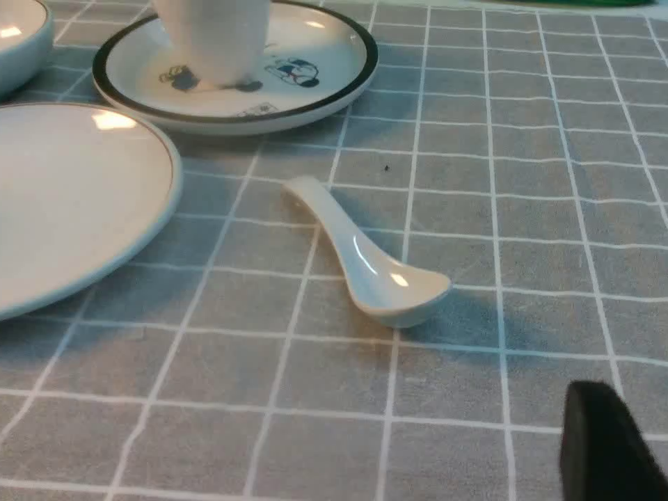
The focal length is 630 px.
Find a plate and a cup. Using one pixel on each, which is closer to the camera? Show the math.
Plate: pixel (75, 168), depth ≈ 35.5 cm
Cup: pixel (217, 28), depth ≈ 39.4 cm
Comparison: 35.5 < 39.4
Closer to the camera: plate
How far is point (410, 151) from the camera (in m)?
0.40
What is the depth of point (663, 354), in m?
0.29
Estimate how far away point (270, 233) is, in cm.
33.6
